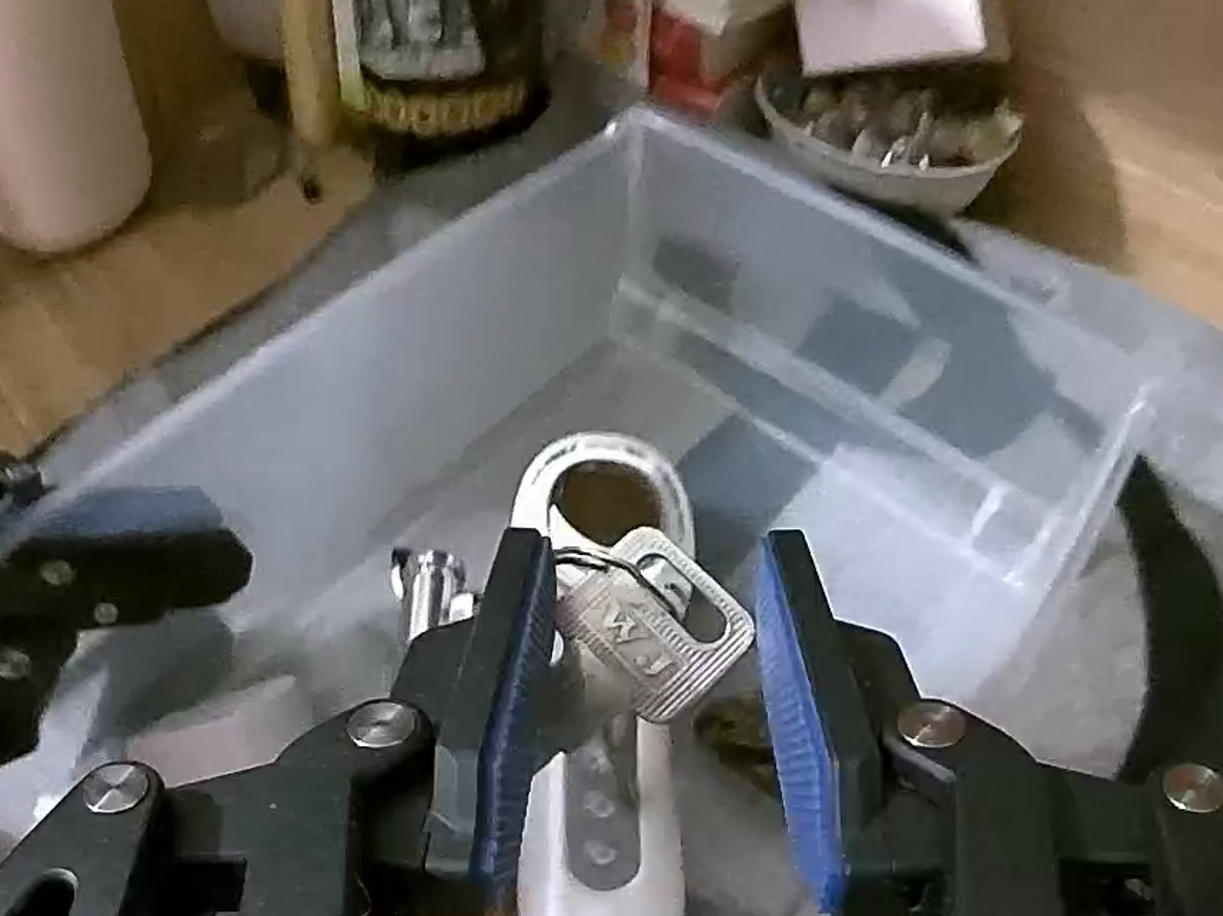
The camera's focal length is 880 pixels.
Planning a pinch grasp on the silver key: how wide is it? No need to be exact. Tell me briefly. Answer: Around 2cm across.
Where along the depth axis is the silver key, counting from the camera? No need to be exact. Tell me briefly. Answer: The camera is 12cm from the silver key.
